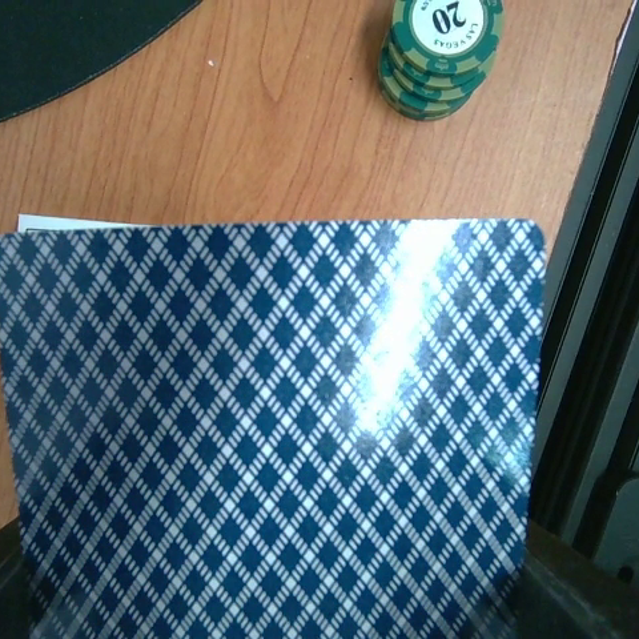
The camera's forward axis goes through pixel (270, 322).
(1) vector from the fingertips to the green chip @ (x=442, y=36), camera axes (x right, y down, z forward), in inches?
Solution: [2.4, -5.4, 3.6]
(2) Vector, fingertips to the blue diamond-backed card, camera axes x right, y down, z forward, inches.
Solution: [0.0, -0.9, -1.5]
